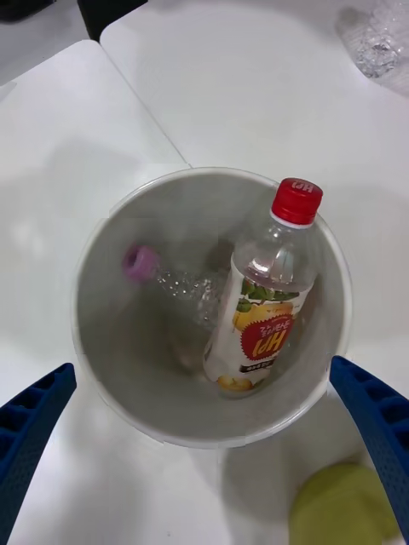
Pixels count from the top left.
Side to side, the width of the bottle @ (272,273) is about 61 mm.
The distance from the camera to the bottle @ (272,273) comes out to 256 mm.
